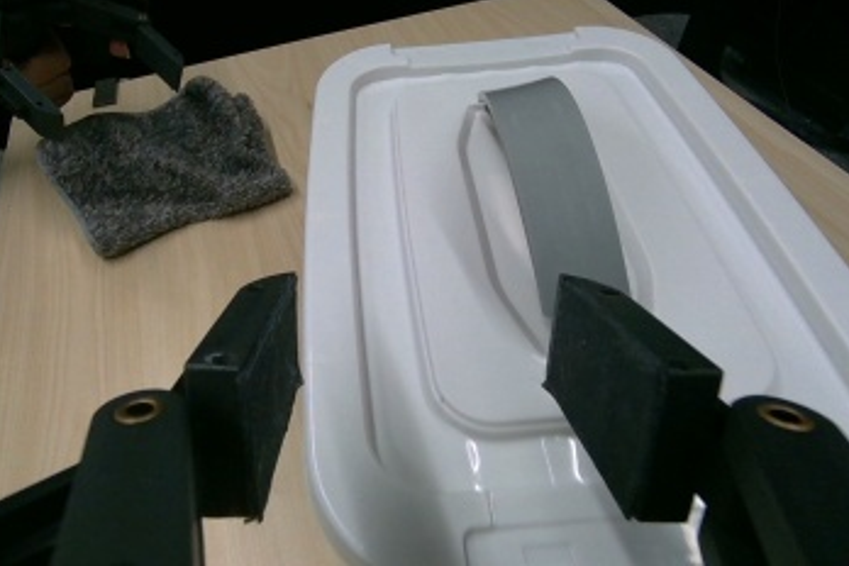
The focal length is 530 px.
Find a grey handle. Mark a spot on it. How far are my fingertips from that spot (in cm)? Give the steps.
Where the fingertips would meet: pixel (415, 304), depth ≈ 11.2 cm
Grey handle: pixel (557, 193), depth ≈ 15.1 cm
Forward = object depth − fingertip depth = 15.1 − 11.2 = 3.9 cm
Right of the fingertips ≈ 4.4 cm
Down from the fingertips ≈ -2.9 cm
Straight-line distance = √(forward² + right² + down²) = √(3.9² + 4.4² + (-2.9)²) = 6.6 cm
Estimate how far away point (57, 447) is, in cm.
28.4
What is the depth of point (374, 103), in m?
0.245
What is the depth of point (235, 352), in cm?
7.3
